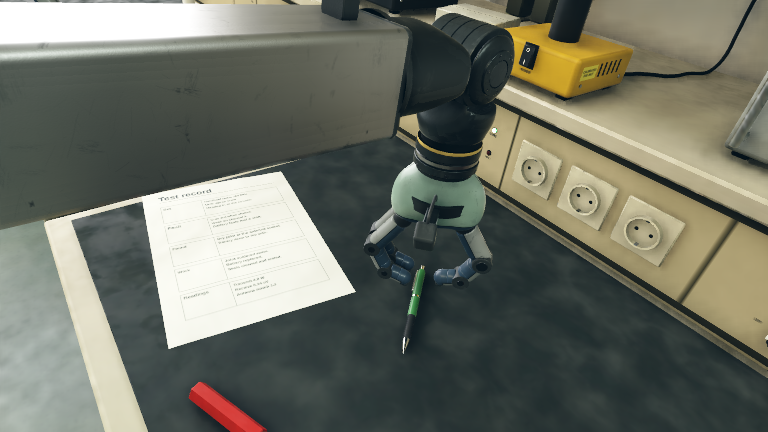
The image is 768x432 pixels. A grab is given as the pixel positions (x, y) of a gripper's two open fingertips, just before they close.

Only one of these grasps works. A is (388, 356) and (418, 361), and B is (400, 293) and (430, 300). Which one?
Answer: B

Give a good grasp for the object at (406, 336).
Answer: [[400, 303], [426, 309]]

